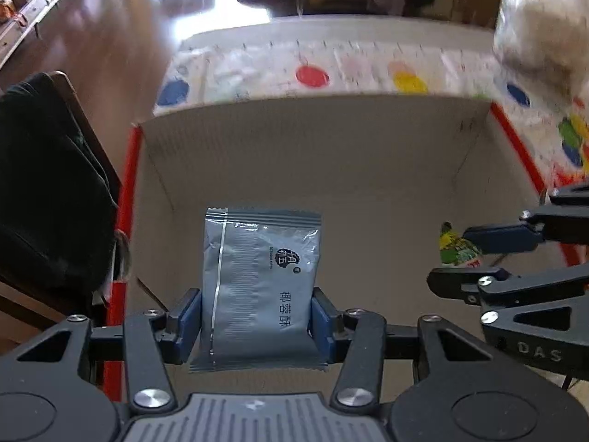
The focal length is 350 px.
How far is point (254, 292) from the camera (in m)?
0.14
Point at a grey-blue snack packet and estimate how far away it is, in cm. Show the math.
Pixel: (261, 257)
Edge pixels: (202, 289), (313, 288)
Size in pixels = √((313 - 202)² + (289 - 288)²) = 111 px
Actual size ≈ 4.7 cm
Depth = focal length × actual size / size in pixels = 350 × 4.7 / 111 = 14.8 cm
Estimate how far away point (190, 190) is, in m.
0.29
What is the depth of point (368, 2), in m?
1.60
